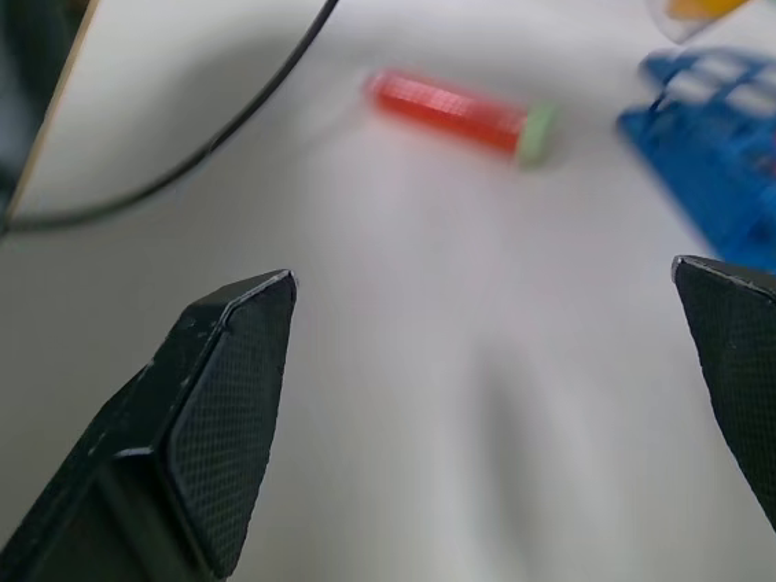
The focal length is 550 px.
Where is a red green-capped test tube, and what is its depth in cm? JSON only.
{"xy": [514, 129], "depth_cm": 28.6}
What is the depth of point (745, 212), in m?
0.25
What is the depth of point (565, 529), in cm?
17.3
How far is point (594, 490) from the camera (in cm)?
18.1
